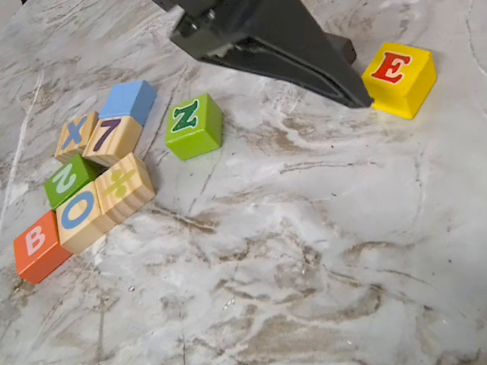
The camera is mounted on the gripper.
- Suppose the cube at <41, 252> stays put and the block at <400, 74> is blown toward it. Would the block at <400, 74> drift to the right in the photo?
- no
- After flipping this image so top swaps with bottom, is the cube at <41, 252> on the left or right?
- left
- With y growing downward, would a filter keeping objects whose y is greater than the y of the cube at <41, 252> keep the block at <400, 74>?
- no
